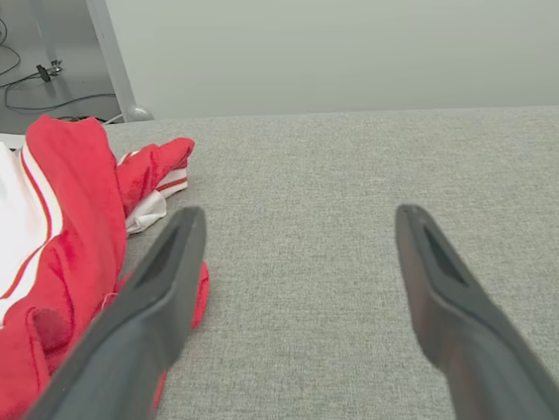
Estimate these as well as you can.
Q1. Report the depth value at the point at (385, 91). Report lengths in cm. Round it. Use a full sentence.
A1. The camera is separated from the point at (385, 91) by 67 cm.

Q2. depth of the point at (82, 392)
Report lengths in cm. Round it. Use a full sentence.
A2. In camera coordinates, the point at (82, 392) has a depth of 7 cm.

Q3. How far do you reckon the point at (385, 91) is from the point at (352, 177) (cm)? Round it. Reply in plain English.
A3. Straight-line distance, the point at (385, 91) to the point at (352, 177): 35 cm.

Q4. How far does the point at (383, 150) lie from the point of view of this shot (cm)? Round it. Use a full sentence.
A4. Seen from the camera, the point at (383, 150) lies at a depth of 39 cm.

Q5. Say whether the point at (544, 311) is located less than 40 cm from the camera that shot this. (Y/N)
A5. Y

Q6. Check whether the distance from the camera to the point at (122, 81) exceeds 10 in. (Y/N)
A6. Y

